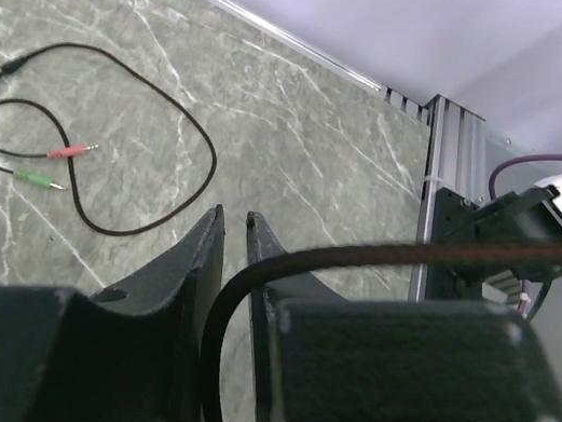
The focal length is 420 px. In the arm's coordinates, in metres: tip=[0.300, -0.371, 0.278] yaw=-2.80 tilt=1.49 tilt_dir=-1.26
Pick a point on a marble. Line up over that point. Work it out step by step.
Marble: at (316, 155)
Going straight down, the gripper lands at: (147, 356)
Gap right in the picture ≈ 0.174 m
Gap up in the picture ≈ 0.247 m
Picture right, in the arm's axes = (cos(yaw), sin(yaw)) = (cos(-2.80), sin(-2.80)) = (-0.942, -0.335)
Picture up, in the arm's axes = (-sin(yaw), cos(yaw)) = (0.335, -0.942)
Move = gap right · picture right + gap up · picture up = 0.174 · (-0.942, -0.335) + 0.247 · (0.335, -0.942) = (-0.081, -0.291) m
New position = tip + move = (0.300, -0.371) + (-0.081, -0.291) = (0.219, -0.662) m
Length of the move = √((-0.081)² + (-0.291)²) = 0.302 m
Lined up before the move (within 0.02 m)? 0.302 ≥ 0.02, so no
